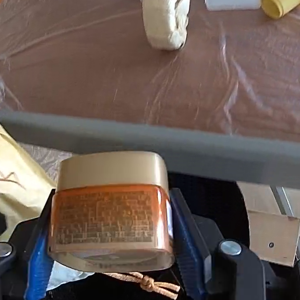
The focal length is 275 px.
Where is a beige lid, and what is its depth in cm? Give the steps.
Location: (112, 170)
Opposite edges: (59, 170), (166, 173)
Apparent size = √((166 − 59)² + (173 − 170)²) = 107 px
Real size ≈ 4.1 cm
Depth = focal length × real size ÷ apparent size = 275 × 4.1 ÷ 107 = 10.5 cm
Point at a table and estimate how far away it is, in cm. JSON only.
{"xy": [262, 82], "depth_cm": 17.0}
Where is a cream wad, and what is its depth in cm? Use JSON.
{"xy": [165, 15], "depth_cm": 18.3}
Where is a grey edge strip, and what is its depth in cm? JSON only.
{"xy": [173, 144], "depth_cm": 14.9}
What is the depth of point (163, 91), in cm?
19.4
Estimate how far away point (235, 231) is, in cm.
24.9
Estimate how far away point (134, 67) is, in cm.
21.8
